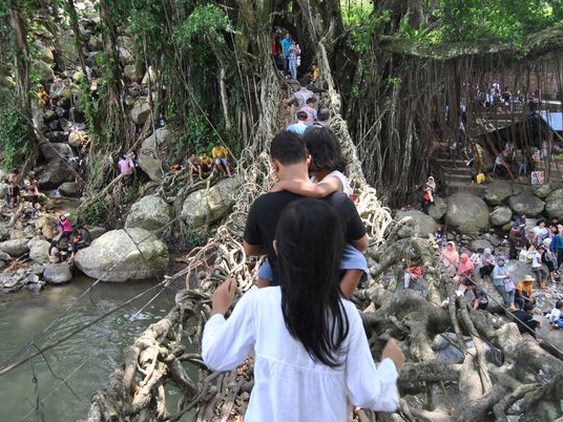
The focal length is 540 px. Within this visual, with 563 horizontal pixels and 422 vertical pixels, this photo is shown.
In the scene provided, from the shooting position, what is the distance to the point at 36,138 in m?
10.9

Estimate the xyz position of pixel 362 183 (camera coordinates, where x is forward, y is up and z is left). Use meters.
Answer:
(4.10, 0.21, -0.61)

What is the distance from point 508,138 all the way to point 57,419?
313 inches

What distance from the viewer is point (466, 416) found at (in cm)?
151

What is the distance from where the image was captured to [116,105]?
1034 cm

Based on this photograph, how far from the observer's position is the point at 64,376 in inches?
230

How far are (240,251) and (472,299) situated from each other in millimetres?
4024

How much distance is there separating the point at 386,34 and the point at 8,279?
22.4 ft

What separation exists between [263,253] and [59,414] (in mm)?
4647

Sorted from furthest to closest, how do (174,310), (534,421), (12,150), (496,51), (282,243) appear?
(12,150) → (496,51) → (174,310) → (534,421) → (282,243)

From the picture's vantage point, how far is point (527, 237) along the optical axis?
8.62 meters

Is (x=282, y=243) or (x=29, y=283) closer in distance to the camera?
(x=282, y=243)

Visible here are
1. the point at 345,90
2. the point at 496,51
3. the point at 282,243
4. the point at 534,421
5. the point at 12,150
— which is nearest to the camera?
the point at 282,243

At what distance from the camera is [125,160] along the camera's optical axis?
10.00 metres

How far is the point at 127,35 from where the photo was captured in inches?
465

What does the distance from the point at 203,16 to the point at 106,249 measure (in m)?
3.72

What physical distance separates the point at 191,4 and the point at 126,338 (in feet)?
16.2

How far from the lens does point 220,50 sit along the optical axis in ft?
26.7

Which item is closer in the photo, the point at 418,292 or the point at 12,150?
the point at 418,292

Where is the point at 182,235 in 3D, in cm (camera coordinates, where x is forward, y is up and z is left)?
(893, -41, 164)

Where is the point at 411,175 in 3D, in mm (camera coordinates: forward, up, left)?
(9427, 611, -2253)

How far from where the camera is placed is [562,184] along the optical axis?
9.67 metres

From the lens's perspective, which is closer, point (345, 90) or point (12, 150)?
point (345, 90)
